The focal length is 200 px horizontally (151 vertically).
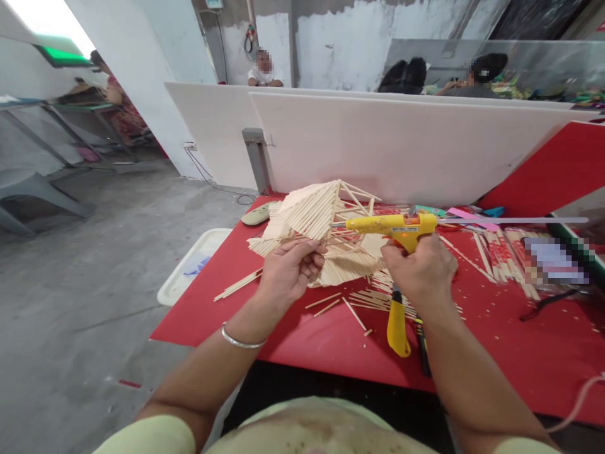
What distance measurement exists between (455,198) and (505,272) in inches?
12.42

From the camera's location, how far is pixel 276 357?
1.162 ft

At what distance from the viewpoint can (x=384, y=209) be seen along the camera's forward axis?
2.175 feet

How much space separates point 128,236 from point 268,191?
148.4cm

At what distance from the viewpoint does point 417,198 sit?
0.661 meters

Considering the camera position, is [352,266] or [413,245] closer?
[413,245]

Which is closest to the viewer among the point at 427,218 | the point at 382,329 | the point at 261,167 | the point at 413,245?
the point at 427,218

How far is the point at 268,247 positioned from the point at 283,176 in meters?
0.431

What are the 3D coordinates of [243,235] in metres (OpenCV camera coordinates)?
(-0.166, 0.034, 0.574)

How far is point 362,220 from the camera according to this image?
25.1cm

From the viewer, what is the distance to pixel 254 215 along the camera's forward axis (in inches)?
24.20

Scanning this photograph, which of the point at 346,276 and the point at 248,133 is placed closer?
the point at 346,276

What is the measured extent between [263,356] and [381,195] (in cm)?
65.0

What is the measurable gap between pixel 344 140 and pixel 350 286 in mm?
480

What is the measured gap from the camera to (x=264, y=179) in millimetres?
693

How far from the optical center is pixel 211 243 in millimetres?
1027

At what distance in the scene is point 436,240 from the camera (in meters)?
0.231

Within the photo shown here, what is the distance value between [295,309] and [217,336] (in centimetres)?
19.0

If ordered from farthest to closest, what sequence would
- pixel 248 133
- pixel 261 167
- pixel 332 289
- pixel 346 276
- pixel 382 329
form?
pixel 261 167, pixel 248 133, pixel 332 289, pixel 382 329, pixel 346 276

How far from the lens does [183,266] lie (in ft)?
3.066

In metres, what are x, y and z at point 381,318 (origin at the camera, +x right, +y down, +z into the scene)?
(0.164, 0.253, 0.403)

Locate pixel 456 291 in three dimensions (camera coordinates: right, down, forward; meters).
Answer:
(0.365, 0.202, 0.455)

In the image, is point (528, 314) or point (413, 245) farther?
point (528, 314)
